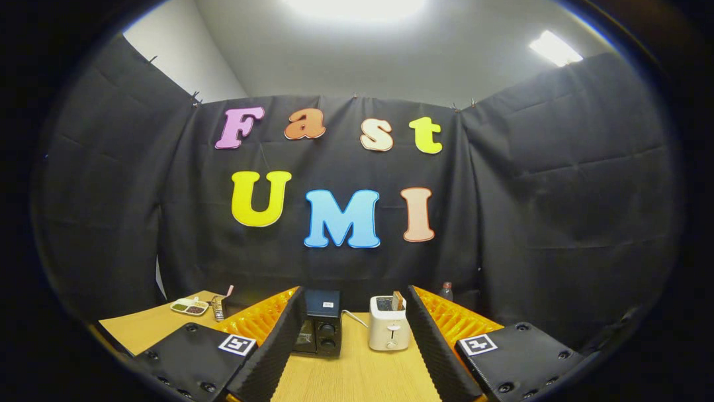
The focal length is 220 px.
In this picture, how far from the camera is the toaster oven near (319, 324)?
Its depth is about 18.2in.
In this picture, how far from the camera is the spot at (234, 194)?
Its depth is about 39.7in.
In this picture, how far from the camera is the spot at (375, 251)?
Its depth is about 39.6in.
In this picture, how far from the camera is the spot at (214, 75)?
Its depth is about 56.4in.
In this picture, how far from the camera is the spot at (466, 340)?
Its depth is about 2.5in.
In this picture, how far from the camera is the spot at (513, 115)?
Its depth is about 32.4in.
